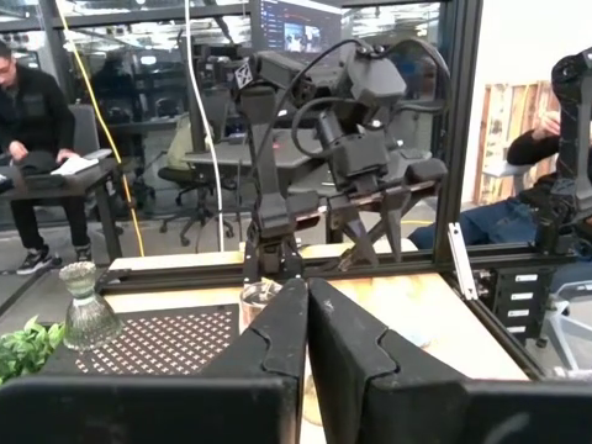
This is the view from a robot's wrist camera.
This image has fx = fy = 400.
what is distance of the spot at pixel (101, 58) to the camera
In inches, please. Somewhere near 117.6 inches.
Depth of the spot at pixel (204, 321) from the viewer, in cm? Around 49.0 centimetres.
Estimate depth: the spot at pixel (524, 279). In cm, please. Its depth is about 86.9 centimetres.
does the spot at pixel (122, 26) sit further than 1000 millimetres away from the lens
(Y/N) Y
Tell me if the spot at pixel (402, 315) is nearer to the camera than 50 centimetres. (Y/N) N
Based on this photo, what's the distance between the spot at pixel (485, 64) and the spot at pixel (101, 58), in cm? Estimated: 282.0 centimetres.
